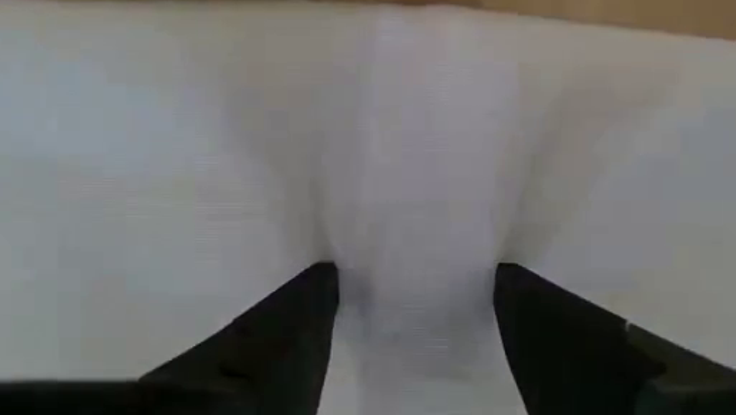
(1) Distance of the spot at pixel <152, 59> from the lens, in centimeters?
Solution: Around 10.0 centimeters.
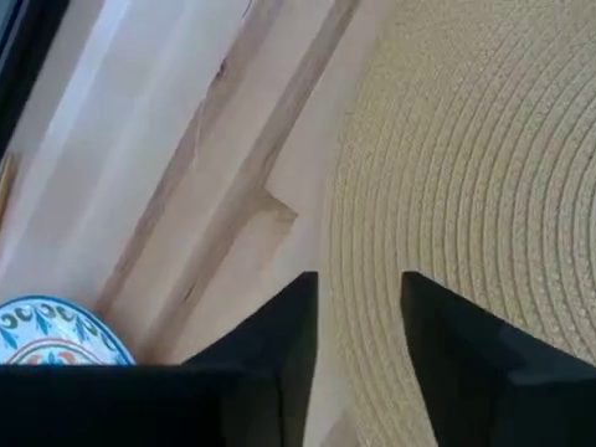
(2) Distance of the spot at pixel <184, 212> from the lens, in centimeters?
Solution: Around 22.6 centimeters.
